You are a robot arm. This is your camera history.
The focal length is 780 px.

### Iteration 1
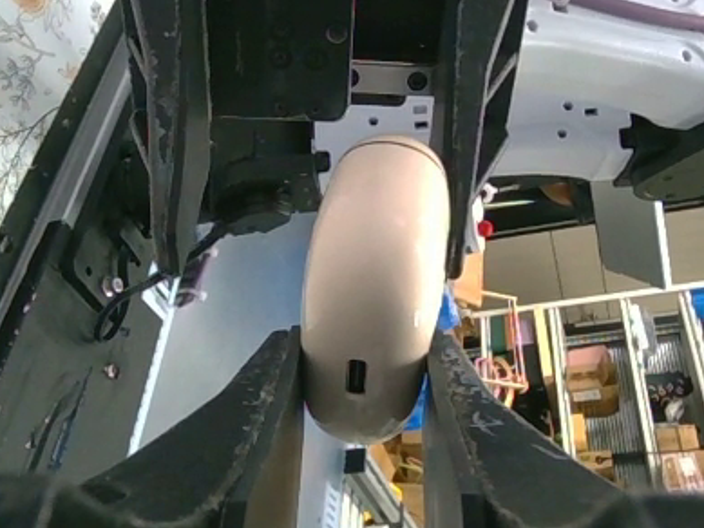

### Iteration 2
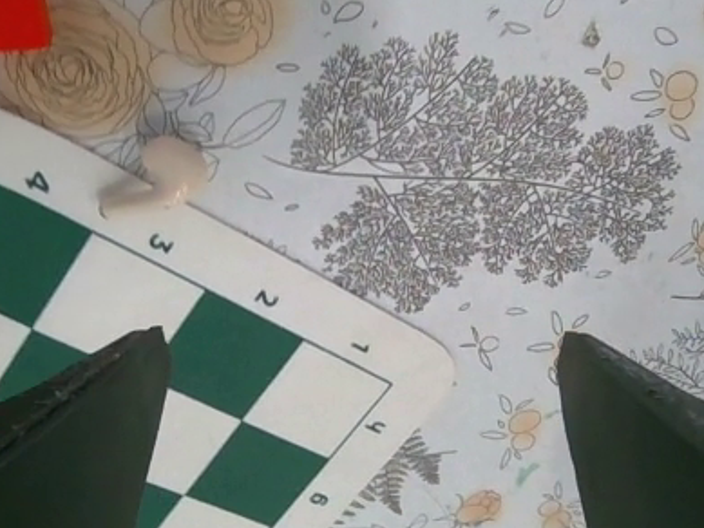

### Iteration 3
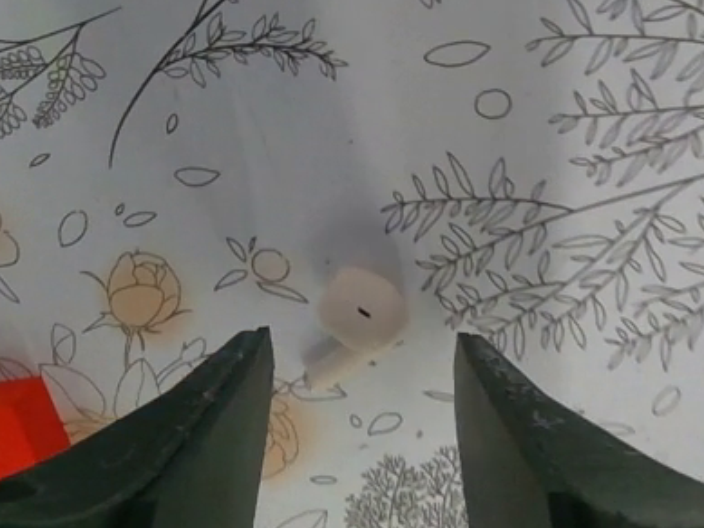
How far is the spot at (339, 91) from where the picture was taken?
About 14.3 cm.
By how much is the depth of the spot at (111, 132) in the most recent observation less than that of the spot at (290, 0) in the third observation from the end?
4.9 cm.
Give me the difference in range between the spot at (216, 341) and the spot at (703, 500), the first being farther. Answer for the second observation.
About 16.4 cm.
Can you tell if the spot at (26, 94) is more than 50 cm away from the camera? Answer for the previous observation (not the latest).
No.
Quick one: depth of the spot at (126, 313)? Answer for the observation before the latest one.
About 23.7 cm.
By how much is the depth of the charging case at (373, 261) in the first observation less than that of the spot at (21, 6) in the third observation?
2.7 cm.
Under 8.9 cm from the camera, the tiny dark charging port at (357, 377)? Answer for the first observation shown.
No.
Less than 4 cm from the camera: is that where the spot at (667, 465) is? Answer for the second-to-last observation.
No.
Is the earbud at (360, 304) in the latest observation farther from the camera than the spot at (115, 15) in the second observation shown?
No.
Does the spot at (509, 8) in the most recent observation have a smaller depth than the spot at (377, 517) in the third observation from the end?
Yes.
